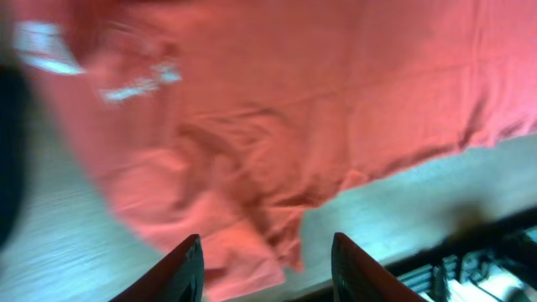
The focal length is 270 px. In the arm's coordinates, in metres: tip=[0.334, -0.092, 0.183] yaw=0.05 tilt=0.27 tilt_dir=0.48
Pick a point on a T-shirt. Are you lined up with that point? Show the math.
T-shirt: pixel (239, 106)
Where the gripper would land: (220, 121)
Offset right in the image: about 0.019 m
Offset up in the image: about 0.014 m
Image right, in the arm's axes = (cos(yaw), sin(yaw)) = (cos(0.05), sin(0.05)) = (0.999, 0.050)
Image up, in the arm's axes = (-sin(yaw), cos(yaw)) = (-0.050, 0.999)
Move = offset right * image right + offset up * image up = 0.019 * (0.999, 0.050) + 0.014 * (-0.050, 0.999) = (0.018, 0.015) m
Target = tip + move = (0.334, -0.092) + (0.018, 0.015) = (0.352, -0.077) m
Distance to move = sqrt(0.018^2 + 0.015^2) = 0.023 m
Lined up (within 0.02 m)? 0.023 >= 0.02, so no
